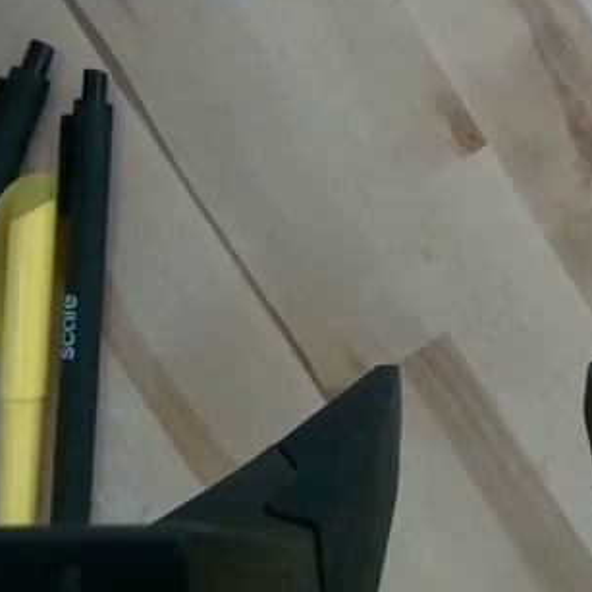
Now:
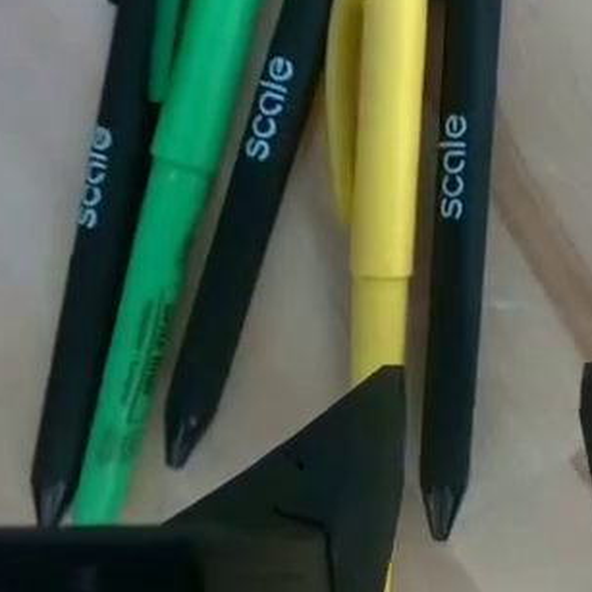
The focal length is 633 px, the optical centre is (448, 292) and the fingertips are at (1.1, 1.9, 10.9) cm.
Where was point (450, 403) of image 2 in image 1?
[71, 483]
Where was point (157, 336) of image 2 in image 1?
out of view
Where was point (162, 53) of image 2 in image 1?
out of view
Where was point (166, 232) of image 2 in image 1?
out of view
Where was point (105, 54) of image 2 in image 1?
out of view
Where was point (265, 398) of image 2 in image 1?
out of view
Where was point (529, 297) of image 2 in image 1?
[135, 407]
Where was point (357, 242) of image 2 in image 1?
[4, 374]
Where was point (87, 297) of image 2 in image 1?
out of view
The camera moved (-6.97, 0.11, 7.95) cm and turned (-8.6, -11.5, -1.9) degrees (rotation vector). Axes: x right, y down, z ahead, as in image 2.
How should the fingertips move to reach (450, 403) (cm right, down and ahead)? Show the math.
In image 1: (71, 483)
Lens distortion: small
With the camera's turn undone = (71, 483) rotated by (8.6, 11.5, 1.9) degrees = (231, 362)
Parallax in x = 231 - 450 = -219 px
Pixels from centre = 231 - 448 = -217 px
Depth = (focal length * move right - pixels from centre * move ahead) / parallax = (633 * (-6.97) - (-217) * 7.95) / (-219) = (-4412.01 - (-1725.15)) / (-219) = -2686.86 / (-219) = 12.3 cm
Right of the camera = (x - centre x) * depth / focal length = (450 - 448) * 12.3 / 633 = 0.0 cm
Down from the camera = (y - centre y) * depth / focal length = (403 - 292) * 12.3 / 633 = 2.2 cm
From the fingertips = (right, down, depth) - fingertips = (0.0, 2.2, 12.3) - (1.1, 1.9, 10.9) = (-1.1, 0.3, 1.4) cm
Between the fingers? maybe
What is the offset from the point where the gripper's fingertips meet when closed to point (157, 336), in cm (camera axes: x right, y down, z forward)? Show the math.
In image 1: out of view, so can't triangulate
Estimated depth ~ 11.9 cm
Right of the camera = (x - centre x) * depth / focal length = (157 - 448) * 11.9 / 633 = -5.5 cm
Down from the camera = (y - centre y) * depth / focal length = (336 - 292) * 11.9 / 633 = 0.8 cm
From the fingertips = (right, down, depth) - fingertips = (-5.5, 0.8, 11.9) - (1.1, 1.9, 10.9) = (-6.6, -1.1, 1.0) cm
Between the fingers? no
